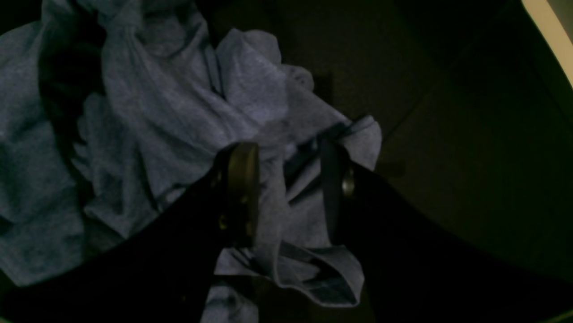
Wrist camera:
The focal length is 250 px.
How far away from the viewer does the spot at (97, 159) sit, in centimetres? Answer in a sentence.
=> The estimated depth of the spot at (97, 159) from the camera is 17.0 cm.
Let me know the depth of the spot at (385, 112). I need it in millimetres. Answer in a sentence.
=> The spot at (385, 112) appears at a camera distance of 228 mm.
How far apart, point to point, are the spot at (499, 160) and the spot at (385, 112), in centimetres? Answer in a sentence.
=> The direct distance between the spot at (499, 160) and the spot at (385, 112) works out to 13.9 cm.
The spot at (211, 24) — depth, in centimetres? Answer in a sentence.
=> The spot at (211, 24) sits 19.6 cm from the camera.
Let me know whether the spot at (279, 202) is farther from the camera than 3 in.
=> yes
